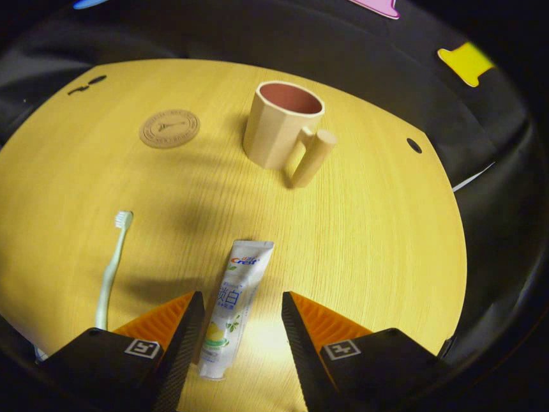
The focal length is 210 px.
Say which is more distant from the camera: the surface at <293, 310> or the wooden bench at <376, 237>. -> the wooden bench at <376, 237>
Distance, the wooden bench at <376, 237> to the surface at <293, 310>? -> 7.6in
Which of the two, the surface at <350, 264> or the surface at <149, 210>, is further from the camera? -> the surface at <350, 264>
